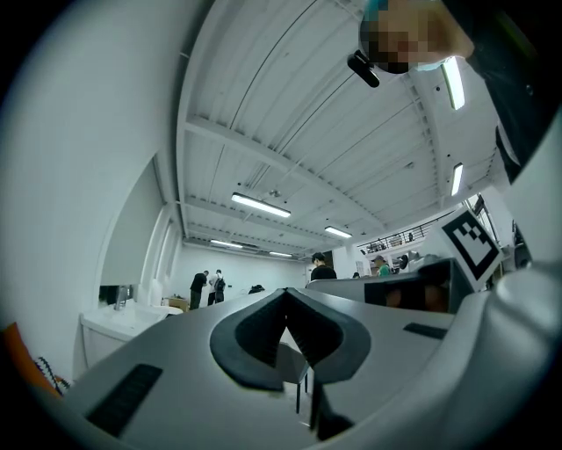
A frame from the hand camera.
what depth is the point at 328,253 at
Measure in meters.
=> It's roughly 4.899 meters from the lens.
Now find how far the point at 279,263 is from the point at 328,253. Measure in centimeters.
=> Straight line: 208.0 centimeters.
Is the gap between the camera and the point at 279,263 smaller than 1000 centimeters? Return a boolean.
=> True
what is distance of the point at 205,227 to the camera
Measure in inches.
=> Looks like 157.4 inches.
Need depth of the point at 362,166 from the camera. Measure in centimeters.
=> 184.6 centimeters from the camera.
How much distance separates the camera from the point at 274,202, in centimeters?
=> It's 281.8 centimeters away.
